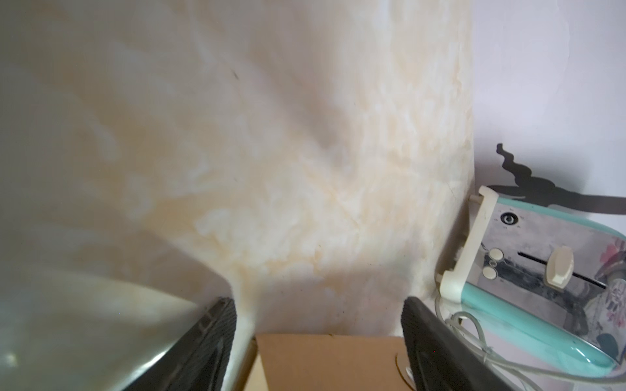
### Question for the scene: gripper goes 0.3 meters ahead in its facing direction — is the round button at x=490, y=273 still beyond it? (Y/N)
N

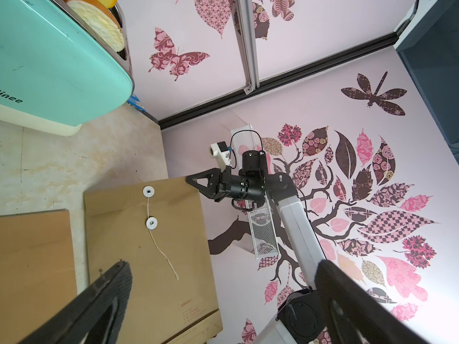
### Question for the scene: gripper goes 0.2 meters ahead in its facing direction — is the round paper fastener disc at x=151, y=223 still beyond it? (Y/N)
Y

